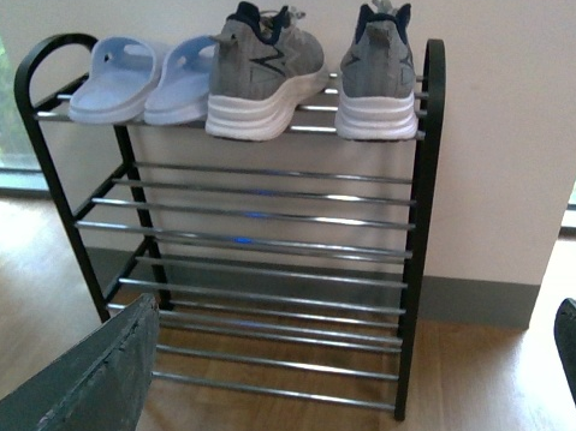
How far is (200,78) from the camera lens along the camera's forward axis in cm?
54.6

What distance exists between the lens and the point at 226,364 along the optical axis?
2.956 ft

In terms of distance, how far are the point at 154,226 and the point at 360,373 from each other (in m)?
0.46

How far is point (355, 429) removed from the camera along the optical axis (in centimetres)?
77.8

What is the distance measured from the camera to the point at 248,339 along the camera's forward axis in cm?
94.6

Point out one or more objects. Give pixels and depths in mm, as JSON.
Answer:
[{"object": "black shoe rack", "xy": [420, 210], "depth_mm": 530}]

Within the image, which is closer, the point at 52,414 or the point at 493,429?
the point at 52,414

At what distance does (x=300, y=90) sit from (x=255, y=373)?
0.56 metres

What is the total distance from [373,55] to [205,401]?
0.66 metres

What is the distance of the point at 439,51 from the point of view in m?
0.49

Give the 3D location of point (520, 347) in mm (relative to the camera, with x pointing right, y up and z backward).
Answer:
(439, -251, -883)

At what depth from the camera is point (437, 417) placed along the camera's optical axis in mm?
782

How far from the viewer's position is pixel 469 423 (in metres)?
0.77

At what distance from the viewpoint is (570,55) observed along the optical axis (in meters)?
0.58

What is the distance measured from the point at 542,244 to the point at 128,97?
0.66 meters

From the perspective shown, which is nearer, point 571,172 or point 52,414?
point 52,414

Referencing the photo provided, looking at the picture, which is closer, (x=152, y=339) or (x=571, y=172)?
(x=152, y=339)

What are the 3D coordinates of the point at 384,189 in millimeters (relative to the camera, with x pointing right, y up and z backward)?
(155, 42, -761)
